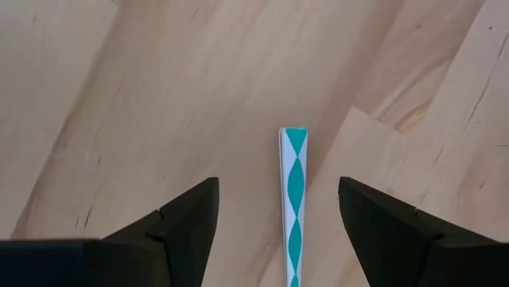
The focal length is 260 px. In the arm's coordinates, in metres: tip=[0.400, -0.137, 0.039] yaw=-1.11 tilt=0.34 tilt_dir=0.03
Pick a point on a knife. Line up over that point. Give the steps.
Knife: at (293, 198)
Where the gripper would land: (263, 175)
Offset right in the picture ≈ 0.016 m
Offset up in the picture ≈ -0.012 m
Picture right, in the arm's axes = (cos(yaw), sin(yaw)) = (cos(-1.11), sin(-1.11)) = (0.445, -0.896)
Picture up, in the arm's axes = (-sin(yaw), cos(yaw)) = (0.896, 0.445)
Move = offset right × picture right + offset up × picture up = 0.016 × (0.445, -0.896) + (-0.012) × (0.896, 0.445) = (-0.004, -0.020) m
Goal = tip + move = (0.400, -0.137) + (-0.004, -0.020) = (0.396, -0.157) m
Length of the move = √((-0.004)² + (-0.020)²) = 0.02040 m
Lined up before moving (within 0.02 m)? 0.02040 ≥ 0.02, so no
